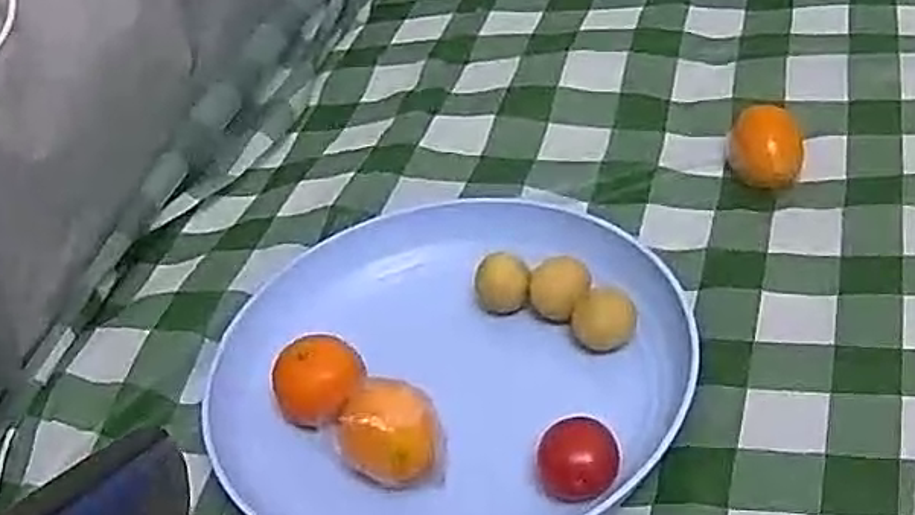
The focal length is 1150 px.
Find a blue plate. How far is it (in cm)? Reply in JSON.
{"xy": [390, 287], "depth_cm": 50.8}
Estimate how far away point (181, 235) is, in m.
0.561
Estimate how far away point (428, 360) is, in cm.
47.4
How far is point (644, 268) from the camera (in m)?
0.476
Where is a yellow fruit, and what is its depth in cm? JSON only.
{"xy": [602, 322], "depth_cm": 45.7}
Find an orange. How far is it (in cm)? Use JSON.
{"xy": [314, 377], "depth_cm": 44.0}
